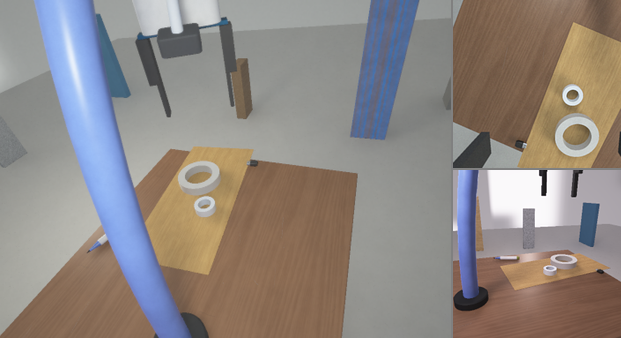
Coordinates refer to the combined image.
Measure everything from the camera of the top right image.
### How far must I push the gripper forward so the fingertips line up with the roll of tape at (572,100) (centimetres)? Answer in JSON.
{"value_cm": 26.9}

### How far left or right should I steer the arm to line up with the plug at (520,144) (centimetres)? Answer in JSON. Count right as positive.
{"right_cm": -9.3}

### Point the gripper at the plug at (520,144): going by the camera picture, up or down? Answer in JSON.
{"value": "down"}

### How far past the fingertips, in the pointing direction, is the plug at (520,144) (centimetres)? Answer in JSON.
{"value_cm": 27.0}

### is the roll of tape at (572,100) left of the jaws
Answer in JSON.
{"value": false}

